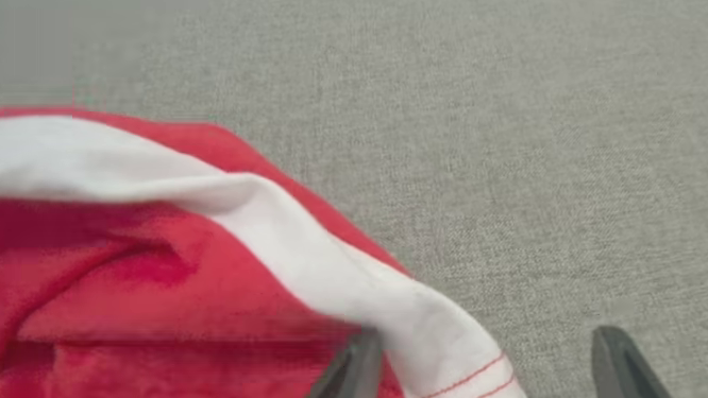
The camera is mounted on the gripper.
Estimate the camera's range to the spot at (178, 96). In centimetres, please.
21.2 centimetres
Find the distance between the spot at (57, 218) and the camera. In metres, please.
0.115 metres
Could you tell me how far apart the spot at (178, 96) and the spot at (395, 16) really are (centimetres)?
8.9 centimetres
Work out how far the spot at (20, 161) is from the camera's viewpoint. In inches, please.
4.3 inches
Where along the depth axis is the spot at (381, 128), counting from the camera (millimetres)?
176 millimetres
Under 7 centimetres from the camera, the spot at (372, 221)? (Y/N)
N
